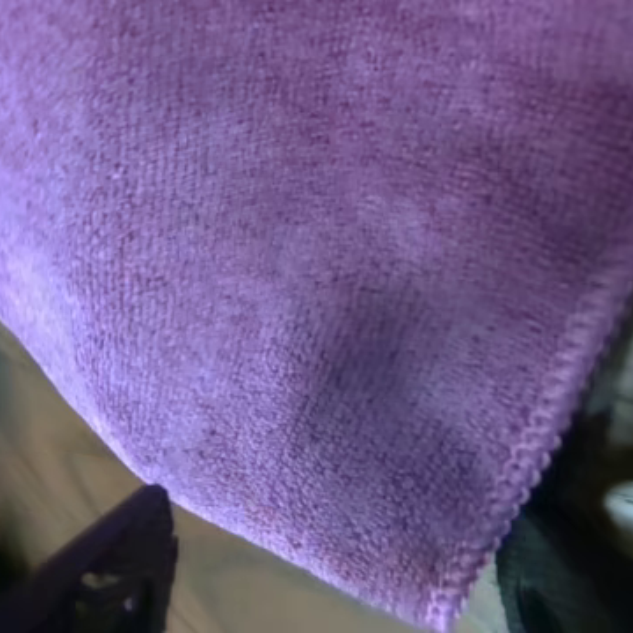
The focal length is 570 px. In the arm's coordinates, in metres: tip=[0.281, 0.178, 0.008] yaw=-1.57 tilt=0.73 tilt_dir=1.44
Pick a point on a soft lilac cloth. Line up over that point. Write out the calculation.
Soft lilac cloth: pixel (303, 213)
Where the gripper would land: (357, 497)
Gap right in the picture ≈ -0.017 m
Gap up in the picture ≈ 0.048 m
Picture right, in the arm's axes = (cos(yaw), sin(yaw)) = (cos(-1.57), sin(-1.57)) = (0.001, -1.000)
Picture up, in the arm's axes = (-sin(yaw), cos(yaw)) = (1.000, 0.001)
Move = gap right × picture right + gap up × picture up = -0.017 × (0.001, -1.000) + 0.048 × (1.000, 0.001) = (0.048, 0.017) m
Goal = tip + move = (0.281, 0.178) + (0.048, 0.017) = (0.329, 0.195) m
Length of the move = √(0.048² + 0.017²) = 0.051 m
Already lined up (within 0.02 m)? 0.051 ≥ 0.02, so no
